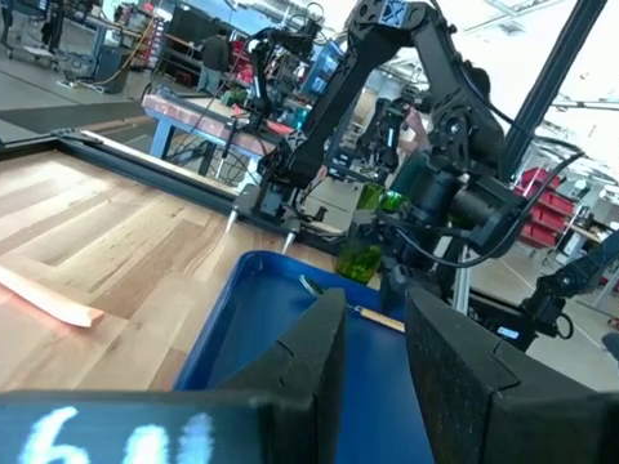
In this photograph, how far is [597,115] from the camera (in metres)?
4.390

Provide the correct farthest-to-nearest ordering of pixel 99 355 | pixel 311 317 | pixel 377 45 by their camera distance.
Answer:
pixel 377 45 > pixel 99 355 > pixel 311 317

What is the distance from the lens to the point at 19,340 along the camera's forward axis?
1.082 feet

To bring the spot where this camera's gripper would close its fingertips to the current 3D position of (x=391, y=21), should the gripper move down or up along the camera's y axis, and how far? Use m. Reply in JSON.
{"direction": "up", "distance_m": 0.316}

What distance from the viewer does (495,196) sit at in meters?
0.440

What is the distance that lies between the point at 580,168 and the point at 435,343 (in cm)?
551.1

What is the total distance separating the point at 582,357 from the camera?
3295 millimetres

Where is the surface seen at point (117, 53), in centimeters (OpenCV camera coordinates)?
(-216.3, -203.1, 490.7)

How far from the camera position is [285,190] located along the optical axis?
76.7 centimetres

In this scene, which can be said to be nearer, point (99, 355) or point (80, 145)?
point (99, 355)

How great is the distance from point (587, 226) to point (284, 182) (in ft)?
16.181

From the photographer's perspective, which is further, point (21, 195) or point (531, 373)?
point (21, 195)

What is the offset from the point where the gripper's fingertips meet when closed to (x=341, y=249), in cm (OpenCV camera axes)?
(4.2, 1.3, 67.3)

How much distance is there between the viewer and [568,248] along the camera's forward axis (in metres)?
4.519

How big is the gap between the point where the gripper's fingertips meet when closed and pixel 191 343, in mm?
331

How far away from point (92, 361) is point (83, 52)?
5.764m

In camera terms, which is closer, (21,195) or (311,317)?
(311,317)

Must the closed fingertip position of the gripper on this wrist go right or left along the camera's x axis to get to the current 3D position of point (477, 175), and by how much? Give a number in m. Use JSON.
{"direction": "right", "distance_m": 0.172}

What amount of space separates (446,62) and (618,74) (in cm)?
492.2

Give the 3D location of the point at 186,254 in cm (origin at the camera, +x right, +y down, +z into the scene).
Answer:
(-16.1, 3.0, 56.5)

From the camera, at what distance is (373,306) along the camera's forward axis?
24.86 inches

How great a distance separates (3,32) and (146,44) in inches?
71.78

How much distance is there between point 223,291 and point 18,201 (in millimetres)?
284

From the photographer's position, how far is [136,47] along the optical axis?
4776mm

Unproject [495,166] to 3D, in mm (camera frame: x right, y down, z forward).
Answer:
(223, -78, 482)

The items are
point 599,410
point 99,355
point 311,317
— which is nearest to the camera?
point 599,410

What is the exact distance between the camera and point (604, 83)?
4.219 m
